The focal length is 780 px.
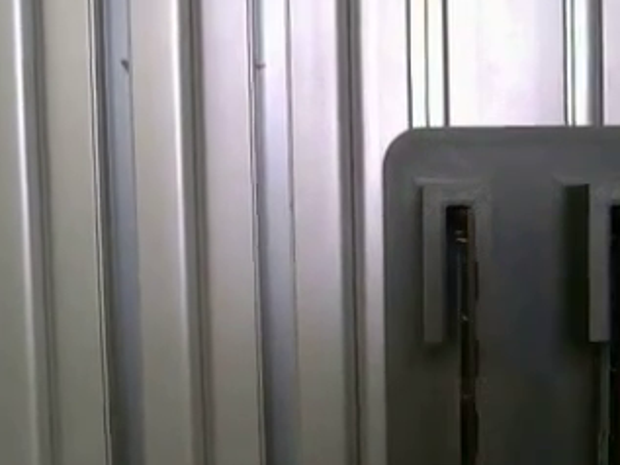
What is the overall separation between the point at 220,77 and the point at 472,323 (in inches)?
3.45

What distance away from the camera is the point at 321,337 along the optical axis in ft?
0.643

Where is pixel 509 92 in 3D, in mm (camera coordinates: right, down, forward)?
(50, -35, 189)

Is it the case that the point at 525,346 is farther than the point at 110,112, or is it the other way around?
the point at 110,112

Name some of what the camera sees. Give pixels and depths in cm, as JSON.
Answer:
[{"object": "ribbed metal table", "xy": [81, 268], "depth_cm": 20.4}, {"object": "ram", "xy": [464, 366], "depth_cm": 17.1}, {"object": "grey holder", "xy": [568, 169], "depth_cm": 17.8}]

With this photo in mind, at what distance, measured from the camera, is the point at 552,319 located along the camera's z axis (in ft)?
0.586

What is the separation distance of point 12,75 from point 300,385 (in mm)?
106

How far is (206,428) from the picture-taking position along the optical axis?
20.0 centimetres

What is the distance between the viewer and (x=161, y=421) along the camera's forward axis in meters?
0.201

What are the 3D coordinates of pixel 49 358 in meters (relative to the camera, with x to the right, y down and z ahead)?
(-0.065, 0.032, 0.205)

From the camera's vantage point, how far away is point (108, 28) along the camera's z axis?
20.2 cm

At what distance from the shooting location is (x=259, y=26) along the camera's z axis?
197mm

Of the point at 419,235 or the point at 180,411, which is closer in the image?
the point at 419,235

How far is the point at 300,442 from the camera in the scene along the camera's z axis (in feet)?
0.649

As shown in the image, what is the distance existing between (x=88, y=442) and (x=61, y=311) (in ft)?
0.112

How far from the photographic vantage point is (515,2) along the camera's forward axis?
0.189 m

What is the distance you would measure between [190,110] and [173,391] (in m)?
0.071
